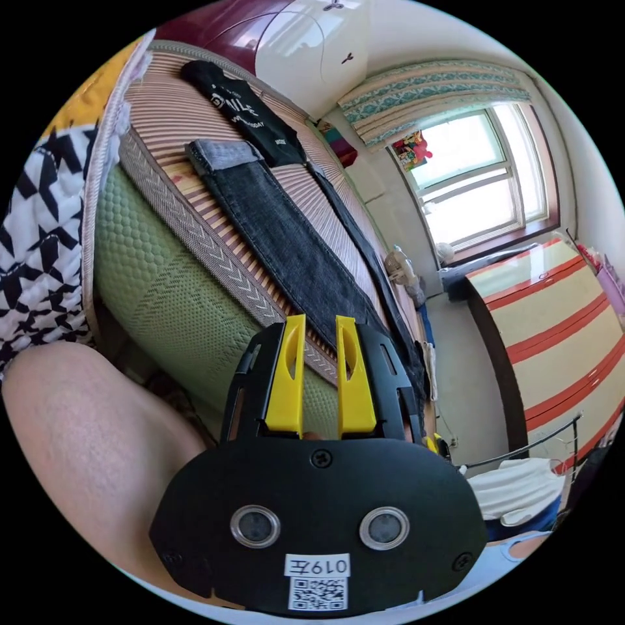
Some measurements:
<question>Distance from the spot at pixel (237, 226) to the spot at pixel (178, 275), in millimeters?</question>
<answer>92</answer>
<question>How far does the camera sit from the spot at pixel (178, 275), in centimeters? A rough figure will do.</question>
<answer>14</answer>
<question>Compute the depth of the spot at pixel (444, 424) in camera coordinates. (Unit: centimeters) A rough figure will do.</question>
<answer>145</answer>
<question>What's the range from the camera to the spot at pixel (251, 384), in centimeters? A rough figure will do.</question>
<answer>8</answer>
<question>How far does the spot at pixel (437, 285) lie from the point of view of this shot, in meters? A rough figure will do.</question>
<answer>2.30</answer>
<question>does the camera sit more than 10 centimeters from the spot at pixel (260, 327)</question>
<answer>Yes.</answer>
